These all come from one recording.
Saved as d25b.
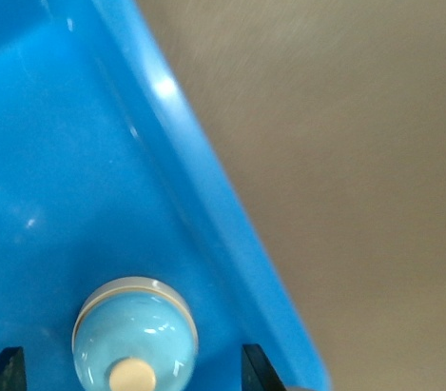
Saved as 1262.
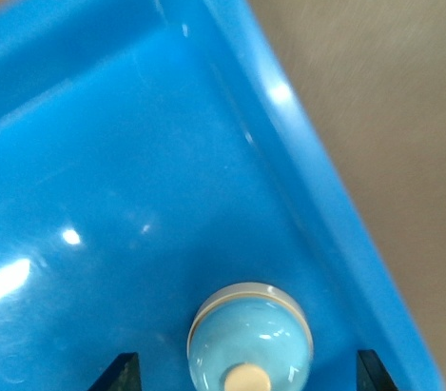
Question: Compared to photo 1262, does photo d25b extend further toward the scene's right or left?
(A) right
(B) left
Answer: A

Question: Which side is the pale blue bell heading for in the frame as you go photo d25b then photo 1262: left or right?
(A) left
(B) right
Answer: B

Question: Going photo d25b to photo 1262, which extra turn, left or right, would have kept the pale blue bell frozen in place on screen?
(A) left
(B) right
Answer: B

